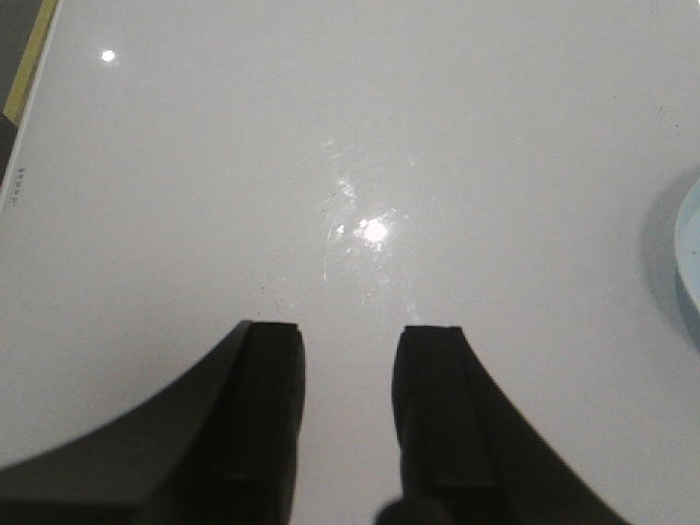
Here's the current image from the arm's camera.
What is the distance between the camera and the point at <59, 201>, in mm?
The z-distance from the camera to the point at <59, 201> is 502 millimeters.

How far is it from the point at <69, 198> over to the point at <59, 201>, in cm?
Taking depth into account, the point at <69, 198> and the point at <59, 201> are 1.0 centimeters apart.

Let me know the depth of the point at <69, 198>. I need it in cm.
The point at <69, 198> has a depth from the camera of 50.2 centimeters.

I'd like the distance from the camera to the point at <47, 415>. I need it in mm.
The point at <47, 415> is at a depth of 402 millimeters.

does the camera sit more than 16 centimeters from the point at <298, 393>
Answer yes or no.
no

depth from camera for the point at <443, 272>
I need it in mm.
The z-distance from the camera to the point at <443, 272> is 404 millimeters.

